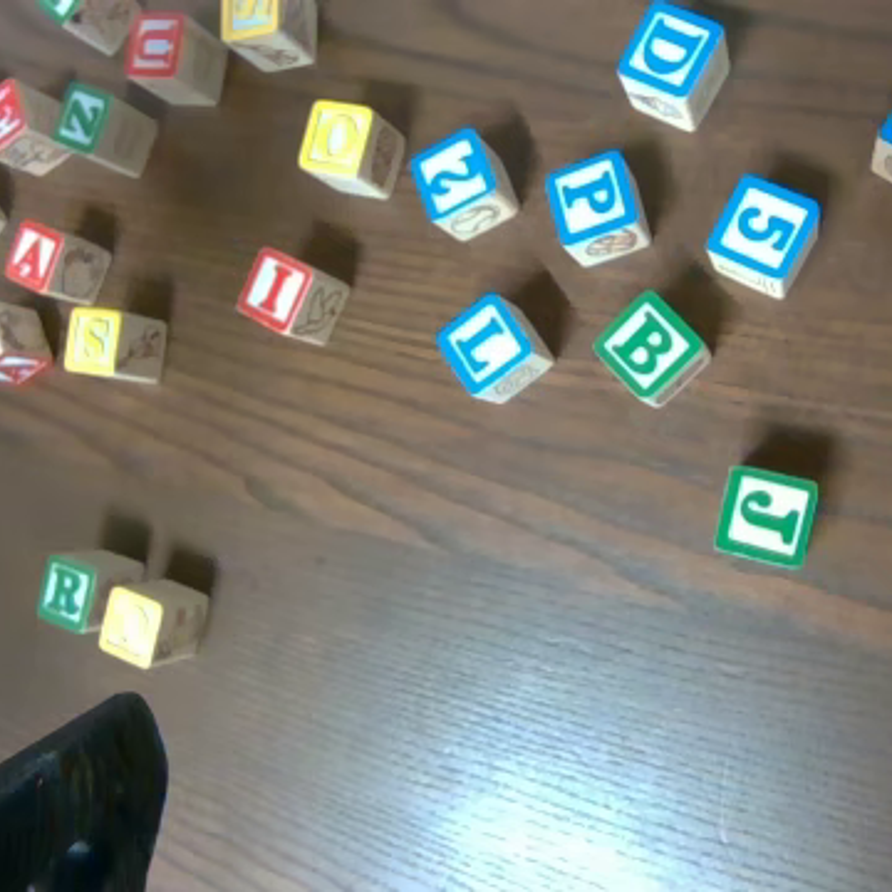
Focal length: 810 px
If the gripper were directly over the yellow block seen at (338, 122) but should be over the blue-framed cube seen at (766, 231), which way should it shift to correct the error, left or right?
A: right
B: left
A: right
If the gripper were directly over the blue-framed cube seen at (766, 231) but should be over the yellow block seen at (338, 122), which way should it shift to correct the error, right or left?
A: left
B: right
A: left
